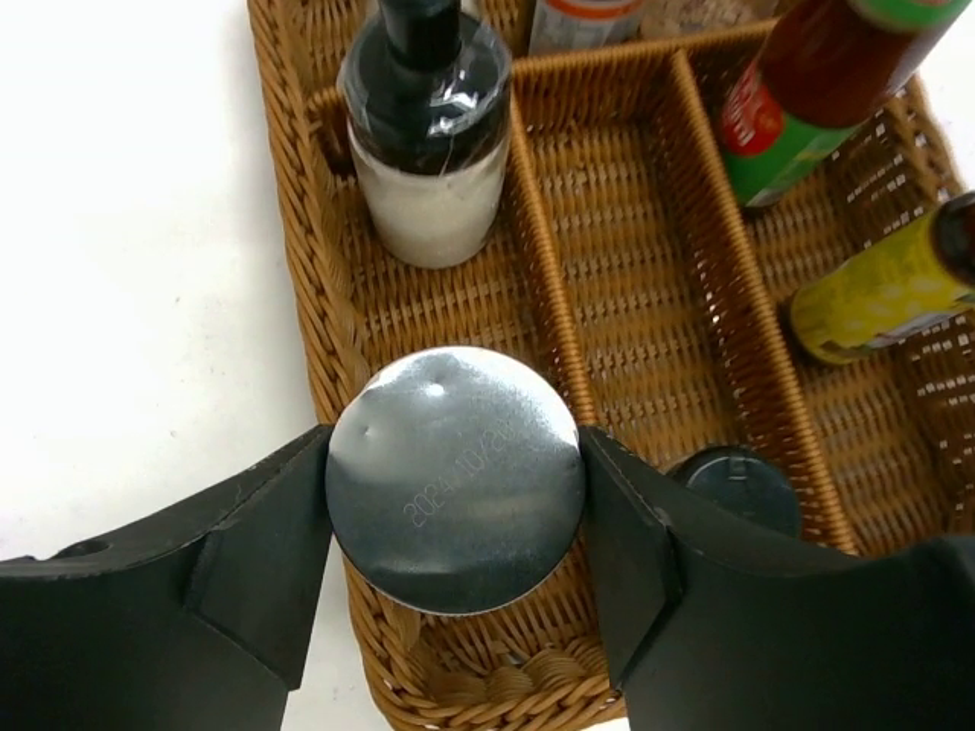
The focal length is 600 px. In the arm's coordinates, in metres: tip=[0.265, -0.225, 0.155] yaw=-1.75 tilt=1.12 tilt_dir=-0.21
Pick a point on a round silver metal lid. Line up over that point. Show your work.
Round silver metal lid: at (454, 475)
Where the gripper would land: (457, 440)
Gap right in the picture ≈ -0.001 m
Gap up in the picture ≈ -0.010 m
Picture right, in the arm's axes = (cos(yaw), sin(yaw)) = (cos(-1.75), sin(-1.75)) = (-0.178, -0.984)
Picture up, in the arm's axes = (-sin(yaw), cos(yaw)) = (0.984, -0.178)
Move = gap right · picture right + gap up · picture up = -0.001 · (-0.178, -0.984) + (-0.010) · (0.984, -0.178) = (-0.010, 0.003) m
Goal = tip + move = (0.265, -0.225) + (-0.010, 0.003) = (0.255, -0.222) m
Distance to move = √((-0.010)² + 0.003²) = 0.010 m
Lined up to begin with (within 0.02 m)? 0.010 < 0.02, so yes
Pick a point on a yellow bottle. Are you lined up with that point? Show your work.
Yellow bottle: at (911, 280)
Where the gripper would land: (457, 440)
Gap right in the picture ≈ 0.167 m
Gap up in the picture ≈ 0.064 m
Picture right, in the arm's axes = (cos(yaw), sin(yaw)) = (cos(-1.75), sin(-1.75)) = (-0.178, -0.984)
Picture up, in the arm's axes = (-sin(yaw), cos(yaw)) = (0.984, -0.178)
Move = gap right · picture right + gap up · picture up = 0.167 · (-0.178, -0.984) + 0.064 · (0.984, -0.178) = (0.033, -0.176) m
Goal = tip + move = (0.265, -0.225) + (0.033, -0.176) = (0.298, -0.401) m
Distance to move = √(0.033² + (-0.176)²) = 0.179 m
Lined up (within 0.02 m)? 0.179 ≥ 0.02, so no
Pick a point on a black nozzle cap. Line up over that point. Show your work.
Black nozzle cap: at (421, 26)
Where the gripper would land: (457, 440)
Gap right in the picture ≈ -0.012 m
Gap up in the picture ≈ 0.121 m
Picture right, in the arm's axes = (cos(yaw), sin(yaw)) = (cos(-1.75), sin(-1.75)) = (-0.178, -0.984)
Picture up, in the arm's axes = (-sin(yaw), cos(yaw)) = (0.984, -0.178)
Move = gap right · picture right + gap up · picture up = -0.012 · (-0.178, -0.984) + 0.121 · (0.984, -0.178) = (0.121, -0.010) m
Goal = tip + move = (0.265, -0.225) + (0.121, -0.010) = (0.386, -0.235) m
Distance to move = √(0.121² + (-0.010)²) = 0.121 m
Lined up to begin with (within 0.02 m)? 0.121 ≥ 0.02, so no
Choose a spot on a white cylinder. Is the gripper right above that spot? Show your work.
White cylinder: at (431, 220)
Where the gripper would land: (457, 440)
Gap right in the picture ≈ -0.008 m
Gap up in the picture ≈ 0.102 m
Picture right, in the arm's axes = (cos(yaw), sin(yaw)) = (cos(-1.75), sin(-1.75)) = (-0.178, -0.984)
Picture up, in the arm's axes = (-sin(yaw), cos(yaw)) = (0.984, -0.178)
Move = gap right · picture right + gap up · picture up = -0.008 · (-0.178, -0.984) + 0.102 · (0.984, -0.178) = (0.102, -0.010) m
Goal = tip + move = (0.265, -0.225) + (0.102, -0.010) = (0.367, -0.235) m
Distance to move = √(0.102² + (-0.010)²) = 0.102 m
Lined up (within 0.02 m)? 0.102 ≥ 0.02, so no
